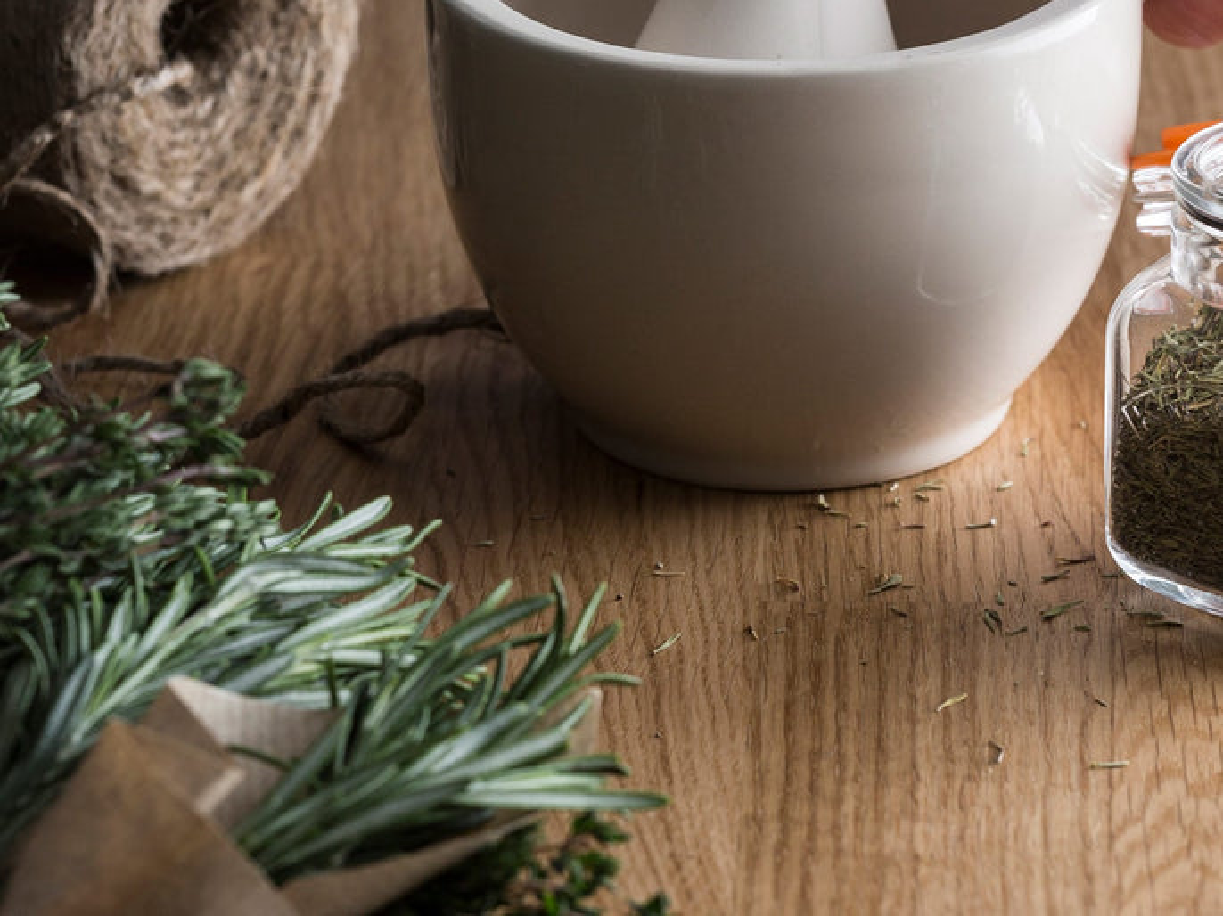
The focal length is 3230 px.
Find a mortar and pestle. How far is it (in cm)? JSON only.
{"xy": [785, 138], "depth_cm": 52.0}
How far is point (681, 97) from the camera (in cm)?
51.9
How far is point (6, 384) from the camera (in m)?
0.47
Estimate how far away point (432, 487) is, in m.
0.57
